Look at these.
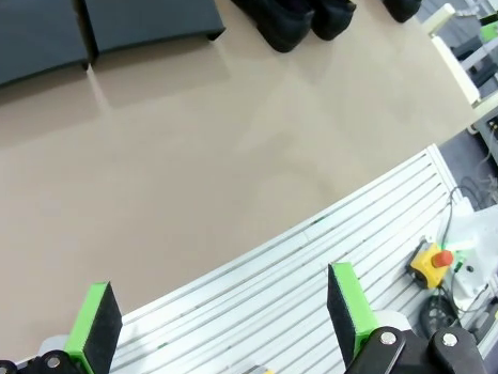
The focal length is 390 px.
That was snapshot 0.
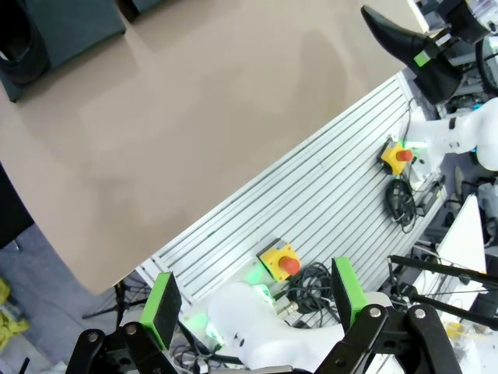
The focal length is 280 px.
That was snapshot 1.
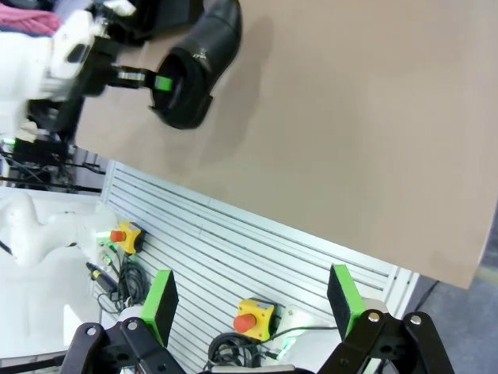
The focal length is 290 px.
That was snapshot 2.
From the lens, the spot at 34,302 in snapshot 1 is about 105.3 centimeters away.
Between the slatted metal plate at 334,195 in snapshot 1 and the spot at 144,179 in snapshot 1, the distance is 52.6 centimeters.
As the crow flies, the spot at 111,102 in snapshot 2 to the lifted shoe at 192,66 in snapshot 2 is 52.1 centimeters.
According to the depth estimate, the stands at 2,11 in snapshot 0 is 43.2 centimeters from the camera.
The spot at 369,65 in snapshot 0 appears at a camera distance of 80.8 centimeters.
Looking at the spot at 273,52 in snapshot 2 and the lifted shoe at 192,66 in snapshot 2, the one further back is the spot at 273,52 in snapshot 2.
